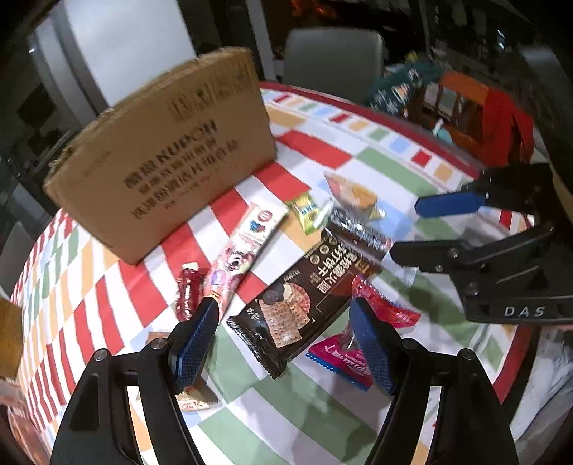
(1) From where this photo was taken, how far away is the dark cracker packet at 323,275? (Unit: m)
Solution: 0.170
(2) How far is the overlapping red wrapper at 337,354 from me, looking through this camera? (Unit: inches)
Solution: 5.4
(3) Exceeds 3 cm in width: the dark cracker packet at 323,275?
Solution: Yep.
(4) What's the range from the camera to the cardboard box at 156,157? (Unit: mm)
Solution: 164
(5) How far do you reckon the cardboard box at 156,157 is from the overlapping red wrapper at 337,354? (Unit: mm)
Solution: 219
